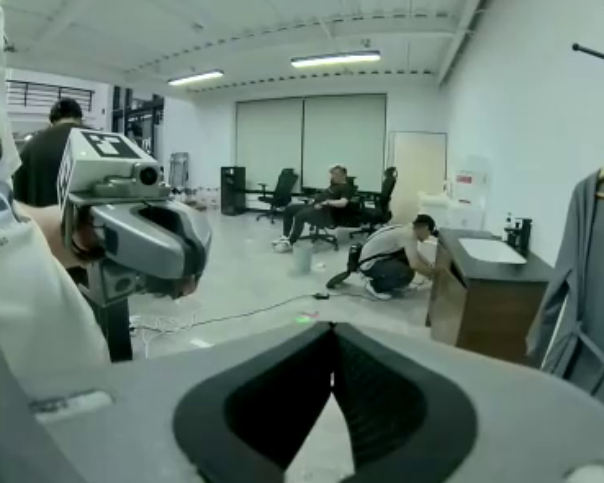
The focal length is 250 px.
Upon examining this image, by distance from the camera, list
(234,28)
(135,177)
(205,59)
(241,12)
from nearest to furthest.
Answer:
1. (135,177)
2. (241,12)
3. (234,28)
4. (205,59)

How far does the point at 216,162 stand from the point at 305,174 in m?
2.03

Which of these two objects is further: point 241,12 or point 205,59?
point 205,59

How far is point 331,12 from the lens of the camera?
1974 millimetres

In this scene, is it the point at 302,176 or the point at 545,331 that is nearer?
the point at 545,331

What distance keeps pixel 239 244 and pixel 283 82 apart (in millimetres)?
3214

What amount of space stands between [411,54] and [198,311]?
411.7 centimetres

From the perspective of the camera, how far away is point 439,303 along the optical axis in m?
1.33

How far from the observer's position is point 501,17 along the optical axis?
39.96 inches

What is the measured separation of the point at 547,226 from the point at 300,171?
4.18m

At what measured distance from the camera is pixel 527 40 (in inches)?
31.26

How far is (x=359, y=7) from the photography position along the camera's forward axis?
1.83m

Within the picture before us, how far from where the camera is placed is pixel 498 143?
145.5 cm

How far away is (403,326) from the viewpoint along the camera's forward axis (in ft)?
5.65

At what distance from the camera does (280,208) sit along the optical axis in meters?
4.86

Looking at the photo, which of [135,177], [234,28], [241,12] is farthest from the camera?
[234,28]

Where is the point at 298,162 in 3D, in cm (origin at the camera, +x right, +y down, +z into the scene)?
(-8.3, -151.5, 463.5)

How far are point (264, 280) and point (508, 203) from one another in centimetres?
218.6

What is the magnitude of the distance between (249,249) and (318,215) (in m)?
1.01

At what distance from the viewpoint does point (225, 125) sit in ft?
15.79

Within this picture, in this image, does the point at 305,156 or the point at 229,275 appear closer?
the point at 229,275

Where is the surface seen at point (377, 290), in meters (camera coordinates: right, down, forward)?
(0.645, 0.441, 2.106)

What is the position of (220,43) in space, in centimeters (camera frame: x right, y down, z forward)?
(-127.3, -275.8, 280.5)
